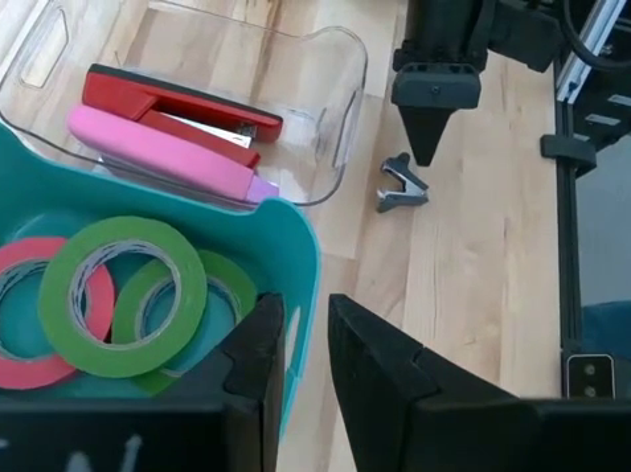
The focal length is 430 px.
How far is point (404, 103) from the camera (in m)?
0.283
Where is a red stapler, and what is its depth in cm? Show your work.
Pixel: (150, 101)
Edges: (85, 82), (262, 141)
Span in pixels = sqrt((262 - 85)^2 + (141 - 82)^2) = 187 px
Real span ≈ 16.3 cm
Distance = focal length * real span / span in pixels = 430 * 16.3 / 187 = 37.5 cm
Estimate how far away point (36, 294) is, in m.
0.348
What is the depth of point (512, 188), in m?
0.434
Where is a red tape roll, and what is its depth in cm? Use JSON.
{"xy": [11, 372], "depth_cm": 29.7}
